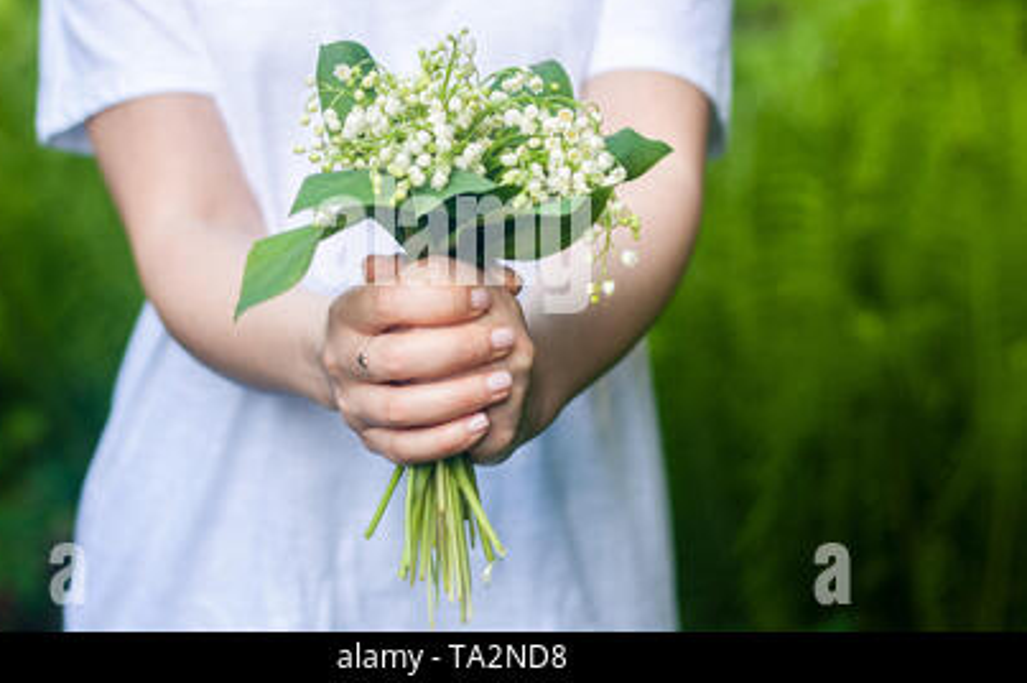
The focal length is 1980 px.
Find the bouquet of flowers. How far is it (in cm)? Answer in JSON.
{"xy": [462, 210], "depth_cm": 79.6}
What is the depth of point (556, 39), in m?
0.977
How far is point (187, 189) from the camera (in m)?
0.934
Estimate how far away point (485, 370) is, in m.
0.816
